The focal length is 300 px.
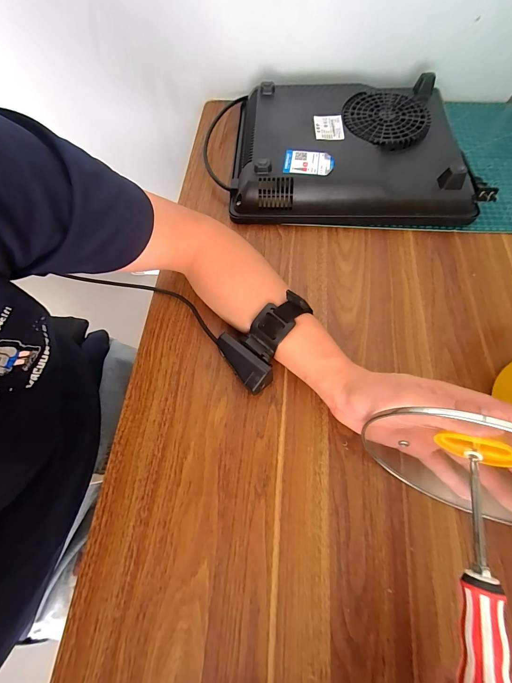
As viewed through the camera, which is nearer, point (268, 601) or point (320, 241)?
point (268, 601)

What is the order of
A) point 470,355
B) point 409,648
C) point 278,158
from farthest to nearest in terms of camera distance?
point 278,158 > point 470,355 > point 409,648

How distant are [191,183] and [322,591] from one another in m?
0.530

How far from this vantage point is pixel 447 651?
26.5 centimetres

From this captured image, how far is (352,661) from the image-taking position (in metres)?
0.267

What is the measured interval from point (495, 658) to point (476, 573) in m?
0.041

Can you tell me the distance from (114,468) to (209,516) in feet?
0.352

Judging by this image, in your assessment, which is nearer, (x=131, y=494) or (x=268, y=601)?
(x=268, y=601)

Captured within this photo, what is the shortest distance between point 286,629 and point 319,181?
48.9cm

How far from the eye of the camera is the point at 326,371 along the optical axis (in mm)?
286

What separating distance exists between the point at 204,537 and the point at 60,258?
27.3 centimetres

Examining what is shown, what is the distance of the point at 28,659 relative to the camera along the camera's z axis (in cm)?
39.9

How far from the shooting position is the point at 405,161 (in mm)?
403

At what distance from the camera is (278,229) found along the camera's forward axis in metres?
0.425

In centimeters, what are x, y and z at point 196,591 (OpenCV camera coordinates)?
(-5.1, 21.7, 28.6)

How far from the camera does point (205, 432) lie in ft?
1.086

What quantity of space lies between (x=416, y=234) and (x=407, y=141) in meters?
0.133

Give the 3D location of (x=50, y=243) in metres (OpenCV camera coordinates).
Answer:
(-0.143, -0.070, 0.211)

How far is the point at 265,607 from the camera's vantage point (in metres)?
0.280

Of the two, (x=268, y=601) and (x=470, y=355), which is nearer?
(x=268, y=601)

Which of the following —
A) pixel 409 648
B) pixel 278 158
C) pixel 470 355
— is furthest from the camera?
pixel 278 158

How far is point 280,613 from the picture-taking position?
0.278m

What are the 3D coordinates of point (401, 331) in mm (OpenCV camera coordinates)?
(177, -14, 364)
